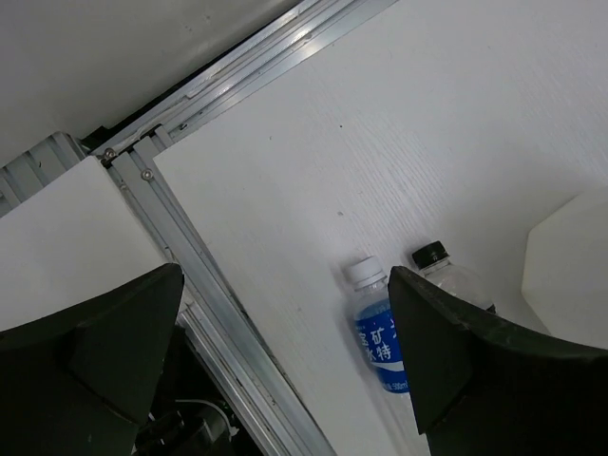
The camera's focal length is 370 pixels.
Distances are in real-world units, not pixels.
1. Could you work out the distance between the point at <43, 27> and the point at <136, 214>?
17.7 cm.
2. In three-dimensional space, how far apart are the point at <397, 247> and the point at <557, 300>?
14.0 cm.
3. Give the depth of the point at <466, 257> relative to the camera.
36.9 cm.
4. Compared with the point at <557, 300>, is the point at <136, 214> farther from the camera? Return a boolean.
True
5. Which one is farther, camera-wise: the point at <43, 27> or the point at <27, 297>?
The point at <27, 297>.
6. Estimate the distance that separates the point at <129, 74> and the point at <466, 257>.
38.9 cm.
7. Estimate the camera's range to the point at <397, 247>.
37.2 cm.
